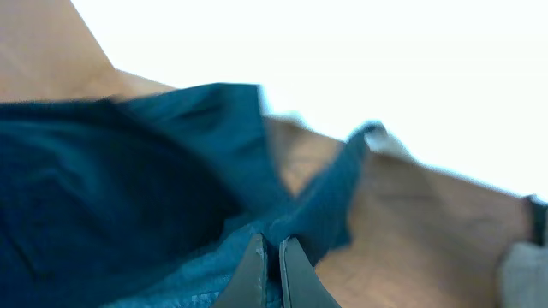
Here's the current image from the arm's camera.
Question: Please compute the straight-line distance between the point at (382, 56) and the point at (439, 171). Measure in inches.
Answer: around 10.2in

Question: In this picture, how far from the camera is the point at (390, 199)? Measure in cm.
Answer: around 50.1cm

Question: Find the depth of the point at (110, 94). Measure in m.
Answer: around 0.827m

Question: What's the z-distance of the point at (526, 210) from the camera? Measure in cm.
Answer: around 45.6cm

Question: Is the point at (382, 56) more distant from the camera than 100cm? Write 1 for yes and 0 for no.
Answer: 0

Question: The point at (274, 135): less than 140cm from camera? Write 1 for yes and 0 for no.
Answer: 1

